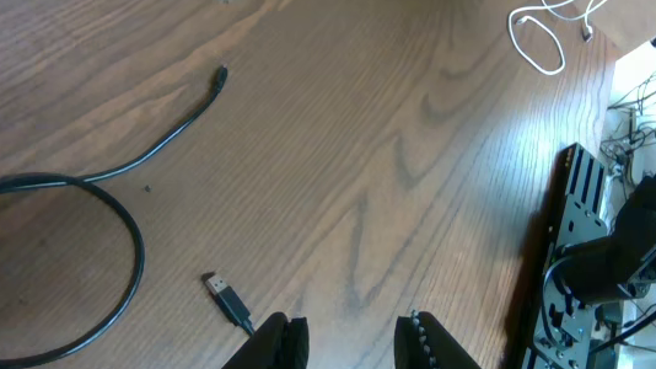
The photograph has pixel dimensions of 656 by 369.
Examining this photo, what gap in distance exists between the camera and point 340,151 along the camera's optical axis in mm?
388

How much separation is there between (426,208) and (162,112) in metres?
0.258

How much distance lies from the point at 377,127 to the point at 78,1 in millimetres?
284

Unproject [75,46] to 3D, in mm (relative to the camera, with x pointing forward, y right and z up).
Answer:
(329, -199, 109)

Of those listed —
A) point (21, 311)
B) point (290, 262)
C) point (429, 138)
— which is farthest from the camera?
point (429, 138)

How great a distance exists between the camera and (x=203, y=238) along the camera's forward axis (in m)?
0.309

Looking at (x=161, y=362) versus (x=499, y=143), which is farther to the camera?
(x=499, y=143)

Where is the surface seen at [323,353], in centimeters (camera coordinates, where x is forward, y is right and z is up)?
(30.9, -0.3, -13.2)

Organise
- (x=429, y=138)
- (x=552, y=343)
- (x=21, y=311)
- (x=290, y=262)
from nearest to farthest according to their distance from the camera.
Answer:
1. (x=21, y=311)
2. (x=290, y=262)
3. (x=552, y=343)
4. (x=429, y=138)

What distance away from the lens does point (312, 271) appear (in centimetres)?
33.1

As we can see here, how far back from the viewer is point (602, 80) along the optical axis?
25.61 inches

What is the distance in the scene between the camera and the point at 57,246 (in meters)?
0.272

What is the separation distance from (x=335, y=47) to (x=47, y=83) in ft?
0.864

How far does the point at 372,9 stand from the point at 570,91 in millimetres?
346

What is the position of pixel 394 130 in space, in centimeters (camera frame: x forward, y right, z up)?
(42.5, 7.2, 5.7)

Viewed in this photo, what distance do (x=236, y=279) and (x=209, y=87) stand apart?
17.0cm

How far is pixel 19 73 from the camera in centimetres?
30.5

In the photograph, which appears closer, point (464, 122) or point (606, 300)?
point (606, 300)

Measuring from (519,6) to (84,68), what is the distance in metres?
0.618

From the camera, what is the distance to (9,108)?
0.293m

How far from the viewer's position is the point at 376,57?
45.6cm

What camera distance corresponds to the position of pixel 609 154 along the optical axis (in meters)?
2.107

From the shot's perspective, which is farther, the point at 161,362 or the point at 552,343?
the point at 552,343
